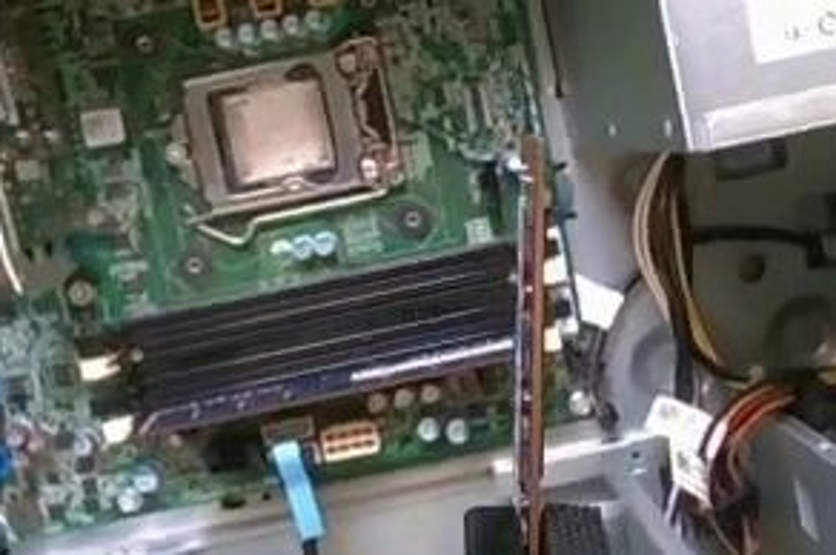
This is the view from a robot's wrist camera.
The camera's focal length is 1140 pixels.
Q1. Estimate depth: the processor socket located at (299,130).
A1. approx. 37.5 cm

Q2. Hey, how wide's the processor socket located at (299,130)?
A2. approx. 4.8 cm

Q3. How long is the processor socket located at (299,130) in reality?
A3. approx. 7.1 cm

